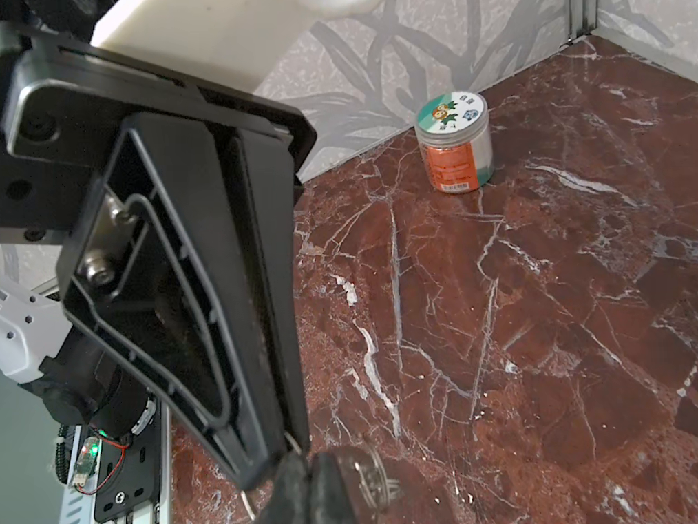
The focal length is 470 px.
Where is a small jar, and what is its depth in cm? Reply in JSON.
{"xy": [455, 147], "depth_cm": 53.5}
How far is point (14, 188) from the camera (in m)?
0.126
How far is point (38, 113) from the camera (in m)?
0.104
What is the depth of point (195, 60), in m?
0.134
